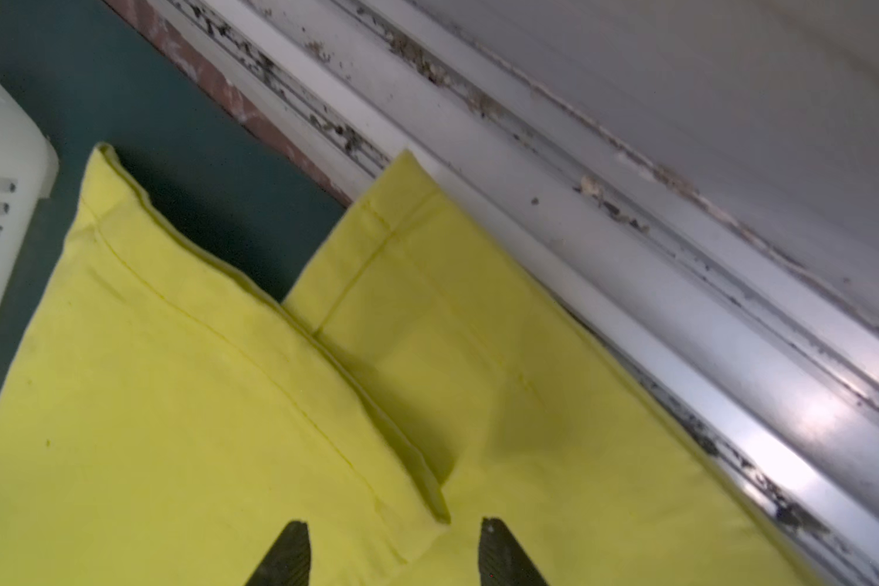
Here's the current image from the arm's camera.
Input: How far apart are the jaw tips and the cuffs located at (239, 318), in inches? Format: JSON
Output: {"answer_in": 3.2}
